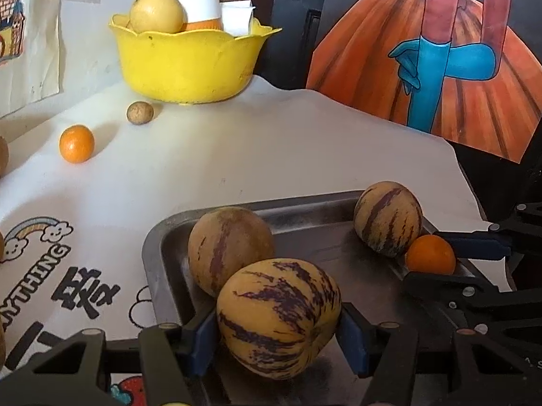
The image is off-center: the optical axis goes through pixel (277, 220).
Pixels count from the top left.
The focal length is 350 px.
Where in 3D space is the striped yellow-and-purple melon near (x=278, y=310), relative to the camera? Use the camera axes x right, y up, z backward and give the answer in inches. (0.0, -1.2, -4.8)
